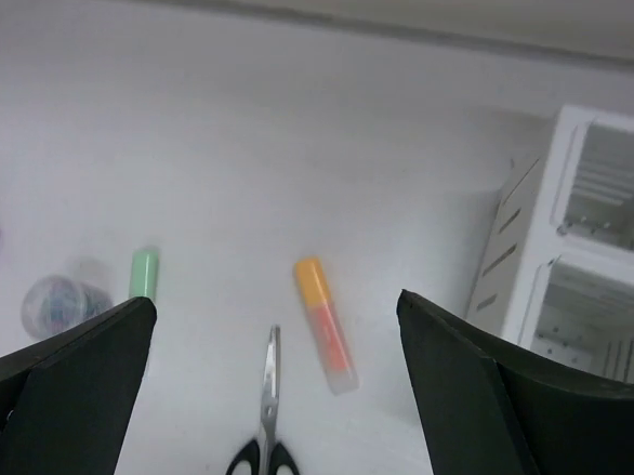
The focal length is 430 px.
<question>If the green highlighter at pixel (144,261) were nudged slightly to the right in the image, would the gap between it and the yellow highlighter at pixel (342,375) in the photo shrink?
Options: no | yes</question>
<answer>yes</answer>
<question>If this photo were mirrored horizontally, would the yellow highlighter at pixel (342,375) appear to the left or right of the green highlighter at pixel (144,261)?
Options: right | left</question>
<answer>left</answer>
